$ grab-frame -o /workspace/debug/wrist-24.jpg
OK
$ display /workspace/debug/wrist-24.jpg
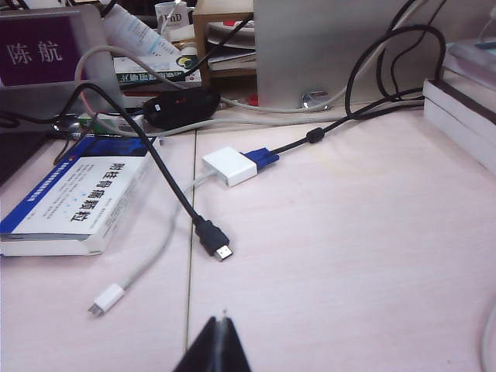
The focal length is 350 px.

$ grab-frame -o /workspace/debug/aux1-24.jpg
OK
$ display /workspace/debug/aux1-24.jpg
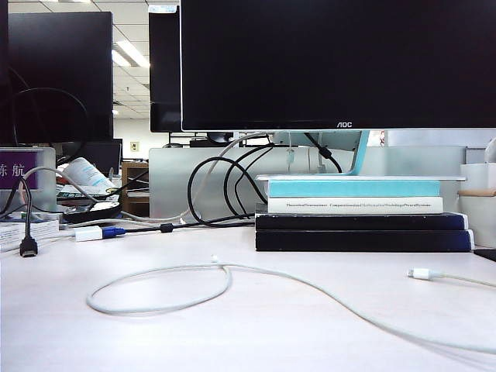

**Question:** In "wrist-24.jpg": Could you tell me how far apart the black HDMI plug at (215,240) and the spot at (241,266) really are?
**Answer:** 0.031 meters

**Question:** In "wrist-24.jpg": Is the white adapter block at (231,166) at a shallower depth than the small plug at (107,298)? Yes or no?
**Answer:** No

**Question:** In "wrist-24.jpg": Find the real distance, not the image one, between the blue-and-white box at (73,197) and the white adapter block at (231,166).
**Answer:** 0.162 meters

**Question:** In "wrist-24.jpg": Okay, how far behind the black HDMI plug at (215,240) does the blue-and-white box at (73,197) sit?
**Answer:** 0.047 meters

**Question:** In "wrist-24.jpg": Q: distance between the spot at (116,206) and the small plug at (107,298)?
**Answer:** 0.100 meters

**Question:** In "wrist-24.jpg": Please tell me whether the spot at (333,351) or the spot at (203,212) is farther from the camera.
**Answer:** The spot at (203,212)

